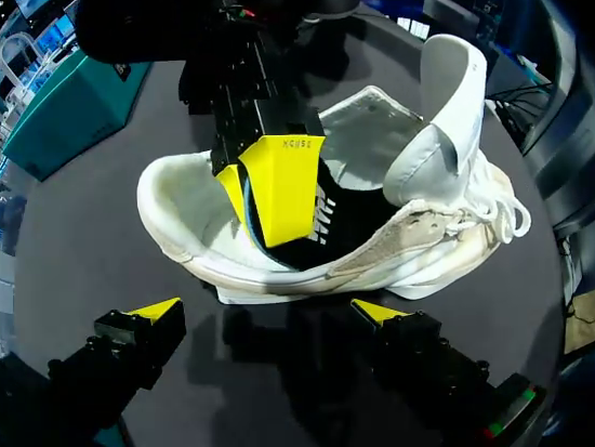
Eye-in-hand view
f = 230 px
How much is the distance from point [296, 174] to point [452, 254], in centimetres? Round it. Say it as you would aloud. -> Twelve centimetres
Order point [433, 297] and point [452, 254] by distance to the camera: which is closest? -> Point [452, 254]
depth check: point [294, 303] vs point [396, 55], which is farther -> Point [396, 55]
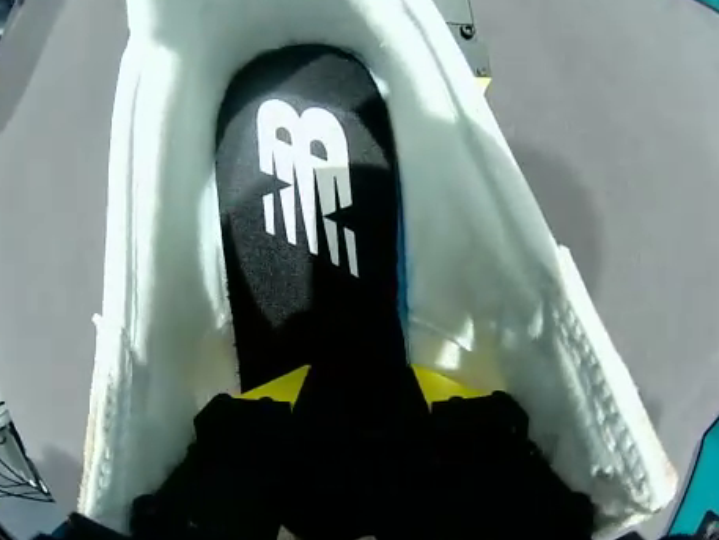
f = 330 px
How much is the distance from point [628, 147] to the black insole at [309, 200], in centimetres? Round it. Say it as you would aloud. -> Eighteen centimetres
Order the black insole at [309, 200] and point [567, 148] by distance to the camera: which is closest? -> The black insole at [309, 200]
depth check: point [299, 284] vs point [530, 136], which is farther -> Point [530, 136]
